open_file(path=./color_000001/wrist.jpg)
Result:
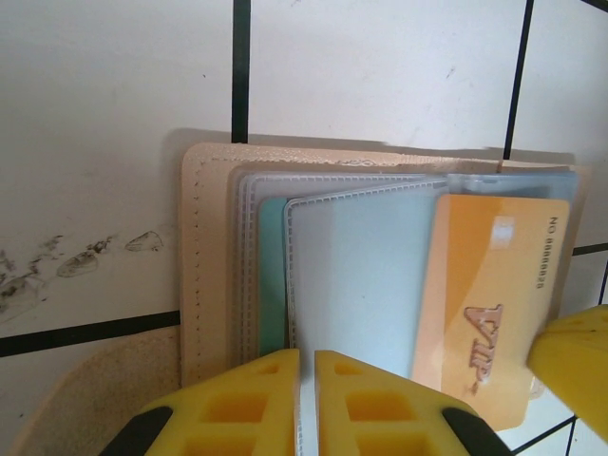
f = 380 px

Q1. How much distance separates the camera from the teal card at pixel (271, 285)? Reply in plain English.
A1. From the viewpoint of this photo, the teal card at pixel (271, 285) is 0.089 meters away.

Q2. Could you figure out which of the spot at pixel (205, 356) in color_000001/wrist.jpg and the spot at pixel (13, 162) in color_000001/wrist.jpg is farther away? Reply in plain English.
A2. As for the spot at pixel (205, 356) in color_000001/wrist.jpg and the spot at pixel (13, 162) in color_000001/wrist.jpg, the farther away is the spot at pixel (205, 356) in color_000001/wrist.jpg.

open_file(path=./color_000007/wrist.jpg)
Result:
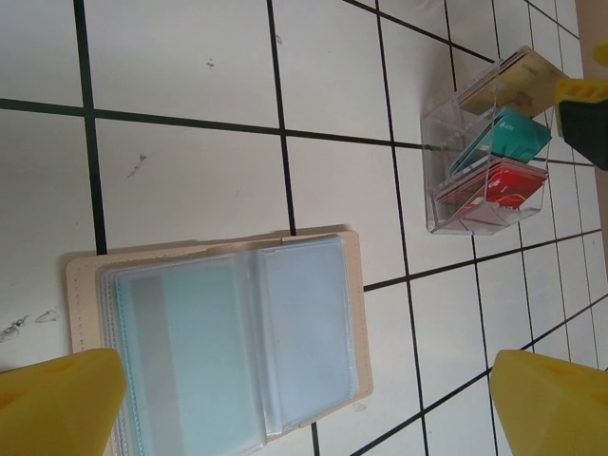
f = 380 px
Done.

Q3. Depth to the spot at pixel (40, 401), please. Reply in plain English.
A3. In this image, the depth of the spot at pixel (40, 401) is roughly 0.067 meters.

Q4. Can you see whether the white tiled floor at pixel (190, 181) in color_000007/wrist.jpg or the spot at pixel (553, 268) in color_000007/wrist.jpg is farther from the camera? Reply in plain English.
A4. Ranking the white tiled floor at pixel (190, 181) in color_000007/wrist.jpg and the spot at pixel (553, 268) in color_000007/wrist.jpg by depth, the farther comes out as the spot at pixel (553, 268) in color_000007/wrist.jpg.

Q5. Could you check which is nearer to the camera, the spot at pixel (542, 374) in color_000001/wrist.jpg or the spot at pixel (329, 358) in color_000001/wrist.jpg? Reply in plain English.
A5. Between the spot at pixel (542, 374) in color_000001/wrist.jpg and the spot at pixel (329, 358) in color_000001/wrist.jpg, the one more in the foreground is the spot at pixel (329, 358) in color_000001/wrist.jpg.

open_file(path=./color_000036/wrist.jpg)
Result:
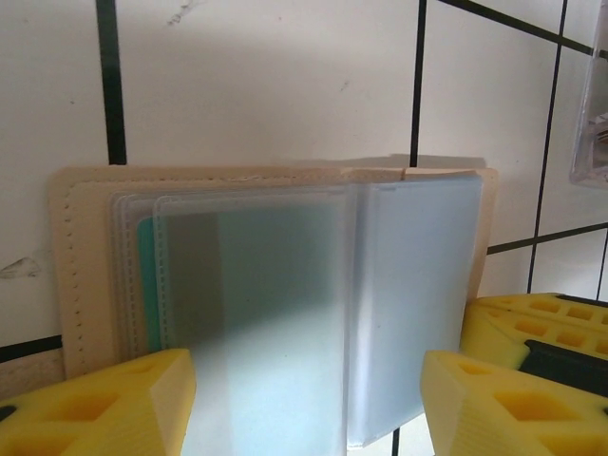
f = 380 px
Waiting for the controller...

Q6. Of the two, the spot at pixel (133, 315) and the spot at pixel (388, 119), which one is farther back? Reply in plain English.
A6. Of the spot at pixel (133, 315) and the spot at pixel (388, 119), the one with the larger depth is the spot at pixel (388, 119).

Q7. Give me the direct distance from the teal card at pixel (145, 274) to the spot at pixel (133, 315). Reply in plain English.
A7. Between the teal card at pixel (145, 274) and the spot at pixel (133, 315), the distance is 0.011 meters.

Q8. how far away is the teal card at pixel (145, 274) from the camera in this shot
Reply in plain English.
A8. The estimated depth of the teal card at pixel (145, 274) from the camera is 0.088 meters.

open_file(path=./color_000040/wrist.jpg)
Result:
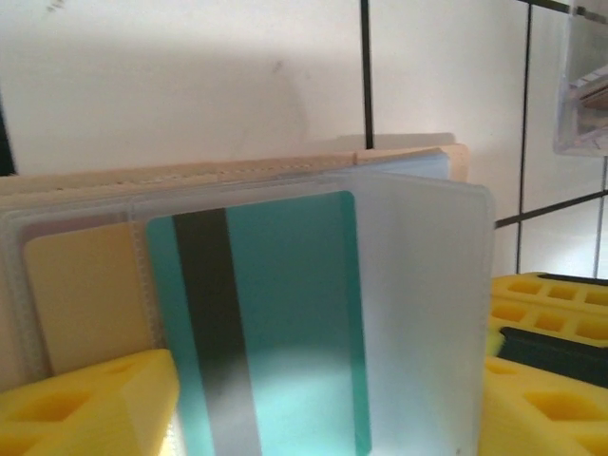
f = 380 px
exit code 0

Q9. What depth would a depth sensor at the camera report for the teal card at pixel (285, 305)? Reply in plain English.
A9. Measured from the camera, the teal card at pixel (285, 305) is 0.104 meters away.

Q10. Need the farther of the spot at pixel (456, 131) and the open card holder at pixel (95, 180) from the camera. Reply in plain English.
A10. Given the spot at pixel (456, 131) and the open card holder at pixel (95, 180), the farther one from the lens is the spot at pixel (456, 131).

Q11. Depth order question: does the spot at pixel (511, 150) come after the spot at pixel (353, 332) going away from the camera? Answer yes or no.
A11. yes

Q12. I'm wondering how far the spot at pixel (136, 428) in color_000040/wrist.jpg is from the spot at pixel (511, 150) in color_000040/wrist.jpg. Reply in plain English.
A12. A straight line from the spot at pixel (511, 150) in color_000040/wrist.jpg to the spot at pixel (136, 428) in color_000040/wrist.jpg would be 0.181 meters long.

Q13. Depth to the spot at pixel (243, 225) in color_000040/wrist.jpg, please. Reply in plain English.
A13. The picture puts the spot at pixel (243, 225) in color_000040/wrist.jpg at a depth of 0.096 meters.

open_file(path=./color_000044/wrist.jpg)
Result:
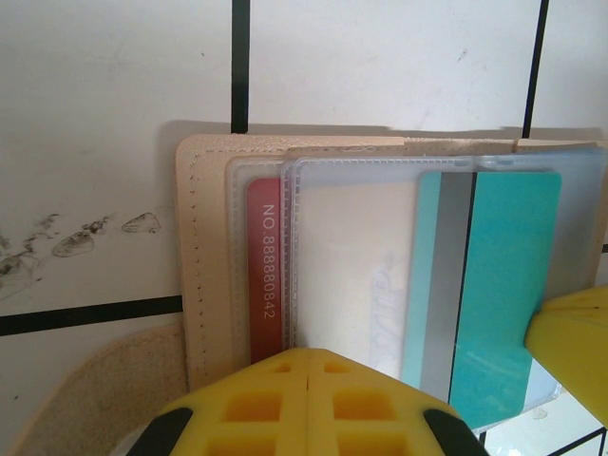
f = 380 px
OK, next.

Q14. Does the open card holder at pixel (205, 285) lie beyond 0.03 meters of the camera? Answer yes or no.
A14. yes

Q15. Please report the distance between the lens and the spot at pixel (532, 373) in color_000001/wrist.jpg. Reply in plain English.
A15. The spot at pixel (532, 373) in color_000001/wrist.jpg lies at roughly 0.140 meters from the camera.

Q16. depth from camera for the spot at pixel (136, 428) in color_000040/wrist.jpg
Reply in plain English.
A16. The spot at pixel (136, 428) in color_000040/wrist.jpg sits 0.075 meters from the camera.

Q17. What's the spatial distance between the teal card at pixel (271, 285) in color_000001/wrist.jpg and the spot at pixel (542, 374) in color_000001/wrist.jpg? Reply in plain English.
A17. In the real scene, the teal card at pixel (271, 285) in color_000001/wrist.jpg and the spot at pixel (542, 374) in color_000001/wrist.jpg are separated by 0.111 meters, point to point.

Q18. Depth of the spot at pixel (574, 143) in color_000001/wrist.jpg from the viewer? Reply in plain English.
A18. From where the picture was taken, the spot at pixel (574, 143) in color_000001/wrist.jpg is about 0.152 meters away.

